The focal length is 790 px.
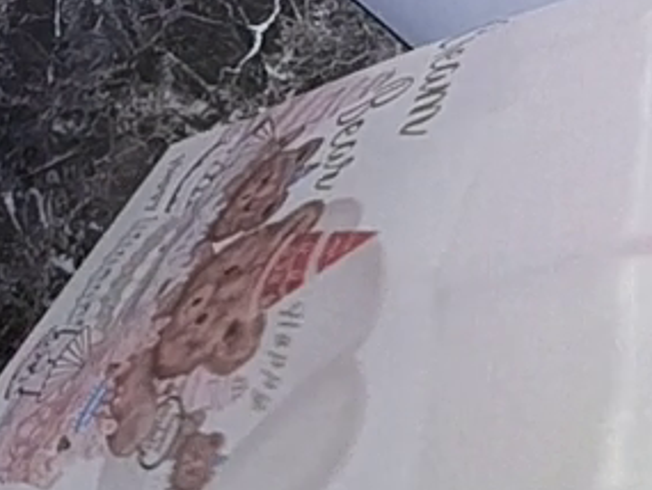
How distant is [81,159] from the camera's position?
1.405 ft

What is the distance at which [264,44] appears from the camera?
570 millimetres

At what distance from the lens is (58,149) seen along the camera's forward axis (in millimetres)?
422

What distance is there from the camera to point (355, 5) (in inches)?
27.95

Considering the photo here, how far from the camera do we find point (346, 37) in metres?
0.636

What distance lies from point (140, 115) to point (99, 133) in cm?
3.4

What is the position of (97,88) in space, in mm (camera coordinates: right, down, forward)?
(-139, -96, 459)

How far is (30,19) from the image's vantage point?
0.454 meters

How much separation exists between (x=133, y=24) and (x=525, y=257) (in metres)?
0.414

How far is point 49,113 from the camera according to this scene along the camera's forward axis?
0.429 meters

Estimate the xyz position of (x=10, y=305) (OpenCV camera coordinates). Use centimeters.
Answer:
(-15.4, 3.2, 36.4)

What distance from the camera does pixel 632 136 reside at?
0.521 feet

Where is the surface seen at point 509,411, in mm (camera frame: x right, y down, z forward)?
(33, 30, 138)

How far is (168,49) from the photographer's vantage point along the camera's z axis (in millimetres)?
509

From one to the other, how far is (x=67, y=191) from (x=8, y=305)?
0.080 m
